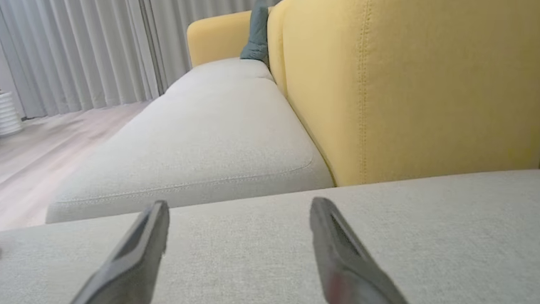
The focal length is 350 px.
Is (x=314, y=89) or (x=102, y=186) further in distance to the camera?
(x=314, y=89)

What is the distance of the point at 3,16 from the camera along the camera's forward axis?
3.390m

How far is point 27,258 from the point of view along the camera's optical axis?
35.4 centimetres

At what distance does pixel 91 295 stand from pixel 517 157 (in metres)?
0.654

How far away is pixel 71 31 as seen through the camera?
349.0cm

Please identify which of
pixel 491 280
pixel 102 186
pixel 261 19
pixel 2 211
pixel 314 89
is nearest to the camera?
pixel 491 280

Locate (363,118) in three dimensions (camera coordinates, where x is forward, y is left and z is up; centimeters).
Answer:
(56.0, -14.2, 4.9)

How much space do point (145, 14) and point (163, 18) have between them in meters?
0.179

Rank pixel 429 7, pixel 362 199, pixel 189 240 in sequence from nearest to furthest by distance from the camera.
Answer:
pixel 189 240 → pixel 362 199 → pixel 429 7

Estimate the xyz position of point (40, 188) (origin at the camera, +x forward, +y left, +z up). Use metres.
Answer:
(1.626, 1.135, -0.178)

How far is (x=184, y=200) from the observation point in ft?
1.996

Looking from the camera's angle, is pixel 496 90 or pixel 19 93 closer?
pixel 496 90

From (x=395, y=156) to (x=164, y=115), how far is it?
70.8cm

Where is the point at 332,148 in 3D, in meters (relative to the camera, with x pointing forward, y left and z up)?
(0.678, -0.116, 0.006)

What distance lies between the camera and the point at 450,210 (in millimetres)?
369

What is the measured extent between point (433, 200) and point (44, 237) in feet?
1.522

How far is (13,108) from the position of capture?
304.0 cm

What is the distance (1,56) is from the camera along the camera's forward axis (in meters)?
3.386

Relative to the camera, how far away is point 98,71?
142.43 inches

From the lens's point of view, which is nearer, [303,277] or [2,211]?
[303,277]

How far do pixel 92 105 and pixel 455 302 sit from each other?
410.5cm

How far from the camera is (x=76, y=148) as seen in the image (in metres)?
2.264

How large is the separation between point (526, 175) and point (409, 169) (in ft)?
0.480
